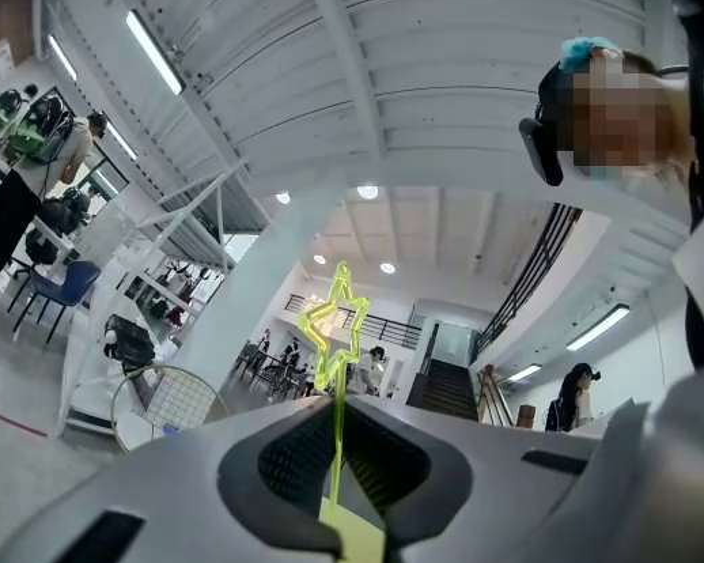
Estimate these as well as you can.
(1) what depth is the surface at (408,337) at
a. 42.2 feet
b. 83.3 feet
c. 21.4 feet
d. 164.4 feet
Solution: c.
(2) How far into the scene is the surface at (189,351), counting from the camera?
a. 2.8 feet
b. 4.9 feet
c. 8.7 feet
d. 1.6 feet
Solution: a.
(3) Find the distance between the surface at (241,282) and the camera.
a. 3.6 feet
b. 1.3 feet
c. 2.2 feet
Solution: a.
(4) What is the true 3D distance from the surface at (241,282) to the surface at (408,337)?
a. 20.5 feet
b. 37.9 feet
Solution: a.
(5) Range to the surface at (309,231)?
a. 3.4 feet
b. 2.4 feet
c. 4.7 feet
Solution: c.
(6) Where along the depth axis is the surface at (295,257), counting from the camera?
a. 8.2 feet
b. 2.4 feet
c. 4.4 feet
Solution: c.
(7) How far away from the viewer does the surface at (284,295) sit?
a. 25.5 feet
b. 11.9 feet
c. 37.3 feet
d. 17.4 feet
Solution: a.
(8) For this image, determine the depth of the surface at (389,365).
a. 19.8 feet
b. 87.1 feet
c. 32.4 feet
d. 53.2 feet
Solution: a.
